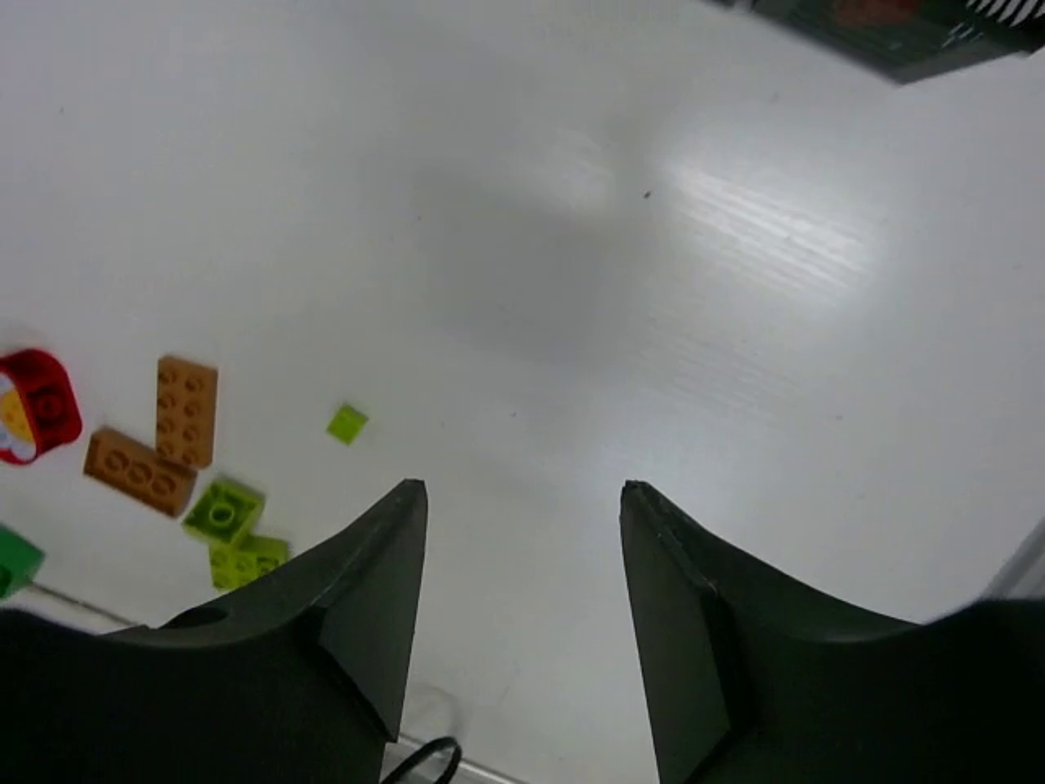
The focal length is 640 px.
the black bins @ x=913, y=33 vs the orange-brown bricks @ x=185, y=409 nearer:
the black bins
